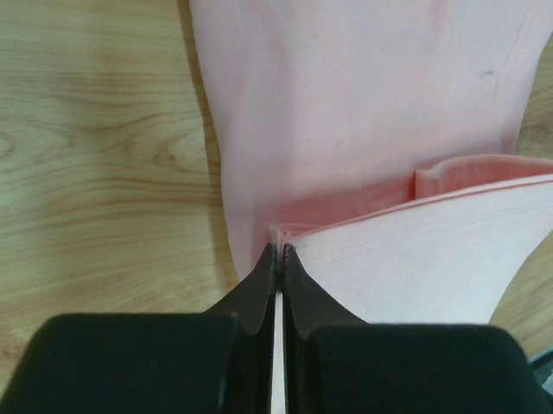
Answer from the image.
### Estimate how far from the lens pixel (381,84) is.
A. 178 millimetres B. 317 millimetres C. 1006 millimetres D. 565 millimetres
A

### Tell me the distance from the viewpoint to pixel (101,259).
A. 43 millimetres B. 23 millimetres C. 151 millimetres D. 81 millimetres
C

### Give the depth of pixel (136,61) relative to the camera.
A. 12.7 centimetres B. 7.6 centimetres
A

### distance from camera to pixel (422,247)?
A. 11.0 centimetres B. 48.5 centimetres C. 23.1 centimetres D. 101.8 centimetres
C

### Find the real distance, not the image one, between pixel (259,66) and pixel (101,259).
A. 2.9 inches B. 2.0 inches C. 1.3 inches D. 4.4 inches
D

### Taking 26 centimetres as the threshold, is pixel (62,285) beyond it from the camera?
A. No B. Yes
A

